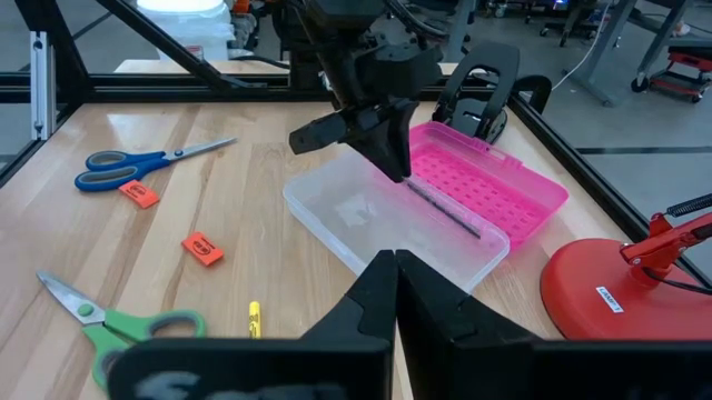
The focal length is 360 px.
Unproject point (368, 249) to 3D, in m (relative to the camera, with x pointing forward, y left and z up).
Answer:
(0.371, -0.011, -0.049)

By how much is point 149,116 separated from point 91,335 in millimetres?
375

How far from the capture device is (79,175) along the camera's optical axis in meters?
0.422

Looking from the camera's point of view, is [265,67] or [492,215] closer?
[492,215]

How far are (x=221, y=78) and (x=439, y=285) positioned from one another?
592 millimetres

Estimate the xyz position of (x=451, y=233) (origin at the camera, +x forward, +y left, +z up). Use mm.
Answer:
(389, -101, -35)

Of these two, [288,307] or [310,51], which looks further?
[310,51]

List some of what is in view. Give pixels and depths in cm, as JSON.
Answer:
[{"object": "pen", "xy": [445, 211], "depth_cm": 38.8}]

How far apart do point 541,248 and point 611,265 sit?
6.5 centimetres

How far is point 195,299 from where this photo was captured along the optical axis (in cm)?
31.9

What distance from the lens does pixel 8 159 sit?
0.474 metres

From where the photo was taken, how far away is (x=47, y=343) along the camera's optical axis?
0.281 meters

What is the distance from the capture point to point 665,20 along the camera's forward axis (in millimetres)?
2613

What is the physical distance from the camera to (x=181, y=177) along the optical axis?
44.5cm

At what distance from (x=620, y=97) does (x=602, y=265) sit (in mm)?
3126

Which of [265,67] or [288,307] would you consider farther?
[265,67]

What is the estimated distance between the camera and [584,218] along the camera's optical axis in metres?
0.427

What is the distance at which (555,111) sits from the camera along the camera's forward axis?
248.8 centimetres
